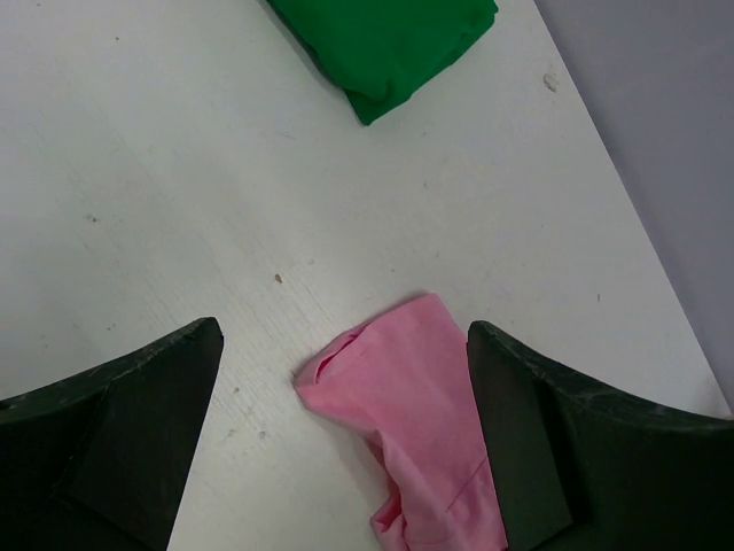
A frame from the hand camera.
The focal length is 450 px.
Question: Camera-to-surface at (431,247) range? Reply in plain English.
Answer: Roughly 40.1 cm.

Question: Given 13 cm, is the surface at (616,476) nearer the camera than that? Write 1 for yes and 0 for no.
Answer: 1

Question: What is the distance between the camera and the surface at (530,338)? Reply in plain English.
Answer: It's roughly 45.8 cm from the lens.

Question: Which is nearest the camera out of the surface at (242,105) and the surface at (439,381)? Reply in plain English.
Answer: The surface at (242,105), by the look of it.

Question: Tell me if the surface at (445,357) is nearer to the camera than 20 cm. Write 1 for yes and 0 for no.
Answer: 0

Question: Work out how far the surface at (338,371) is from the camera's viewpoint. Reply in plain English.
Answer: It's 32.7 cm away.

